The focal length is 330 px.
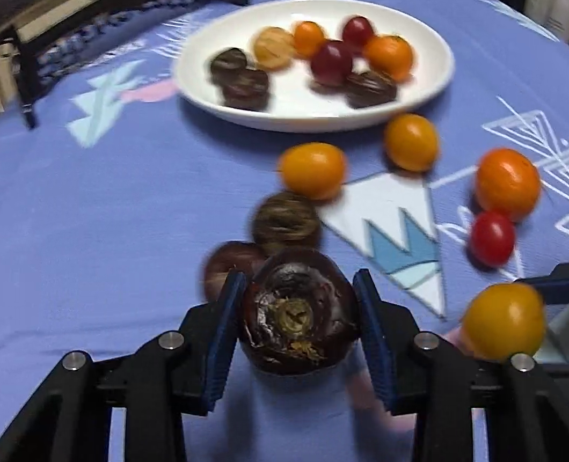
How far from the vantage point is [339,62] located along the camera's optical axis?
0.23 m

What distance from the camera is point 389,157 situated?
0.669 feet

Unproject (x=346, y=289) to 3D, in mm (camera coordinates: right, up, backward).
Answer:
(21, -20, -111)

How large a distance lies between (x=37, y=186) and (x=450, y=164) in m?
0.36

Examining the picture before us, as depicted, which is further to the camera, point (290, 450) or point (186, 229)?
point (186, 229)

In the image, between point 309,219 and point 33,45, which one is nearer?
point 309,219

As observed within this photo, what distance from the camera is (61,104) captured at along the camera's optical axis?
0.34m

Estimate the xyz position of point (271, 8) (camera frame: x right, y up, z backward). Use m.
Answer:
(-0.018, 0.264, -0.329)

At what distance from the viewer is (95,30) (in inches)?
14.42

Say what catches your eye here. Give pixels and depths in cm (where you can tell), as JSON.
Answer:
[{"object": "white plate", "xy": [431, 81]}, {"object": "dark brown water chestnut", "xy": [298, 317]}, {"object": "red tomato", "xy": [493, 237], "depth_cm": 15.0}, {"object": "round table", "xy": [61, 220], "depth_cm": 22.3}]

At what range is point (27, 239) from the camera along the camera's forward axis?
216 millimetres

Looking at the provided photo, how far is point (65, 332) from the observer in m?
0.17

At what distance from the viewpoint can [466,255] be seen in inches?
6.72

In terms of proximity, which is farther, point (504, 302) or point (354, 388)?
point (354, 388)

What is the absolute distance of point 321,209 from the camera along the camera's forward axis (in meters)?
0.20

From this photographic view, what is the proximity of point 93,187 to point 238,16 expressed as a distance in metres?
0.25

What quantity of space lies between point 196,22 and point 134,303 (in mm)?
427

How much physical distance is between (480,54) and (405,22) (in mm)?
96
